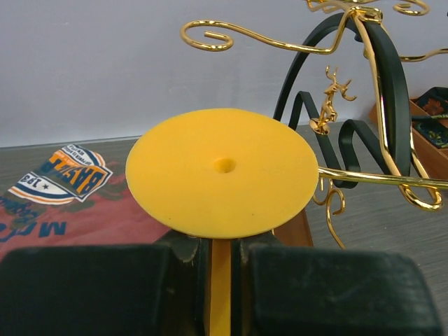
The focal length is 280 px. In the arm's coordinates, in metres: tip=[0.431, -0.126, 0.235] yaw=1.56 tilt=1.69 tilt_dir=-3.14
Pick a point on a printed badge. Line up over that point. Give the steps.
Printed badge: at (63, 189)
Where the gripper would land: (219, 200)
Gap right in the picture ≈ -0.206 m
Gap up in the picture ≈ 0.167 m
Picture right, in the arm's axes = (cos(yaw), sin(yaw)) = (cos(1.56), sin(1.56)) = (0.011, 1.000)
Picture up, in the arm's axes = (-sin(yaw), cos(yaw)) = (-1.000, 0.011)
Move = gap right · picture right + gap up · picture up = -0.206 · (0.011, 1.000) + 0.167 · (-1.000, 0.011) = (-0.169, -0.204) m
Goal = tip + move = (0.431, -0.126) + (-0.169, -0.204) = (0.262, -0.330) m
Length of the move = √((-0.169)² + (-0.204)²) = 0.265 m
Already lined up (within 0.02 m)? 0.265 ≥ 0.02, so no
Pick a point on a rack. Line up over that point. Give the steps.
Rack: at (370, 179)
Where the gripper would land: (219, 200)
Gap right in the picture ≈ 0.080 m
Gap up in the picture ≈ 0.007 m
Picture right, in the arm's axes = (cos(yaw), sin(yaw)) = (cos(1.56), sin(1.56)) = (0.011, 1.000)
Picture up, in the arm's axes = (-sin(yaw), cos(yaw)) = (-1.000, 0.011)
Move = gap right · picture right + gap up · picture up = 0.080 · (0.011, 1.000) + 0.007 · (-1.000, 0.011) = (-0.006, 0.080) m
Goal = tip + move = (0.431, -0.126) + (-0.006, 0.080) = (0.425, -0.046) m
Length of the move = √((-0.006)² + 0.080²) = 0.080 m
Already lined up (within 0.02 m)? 0.080 ≥ 0.02, so no
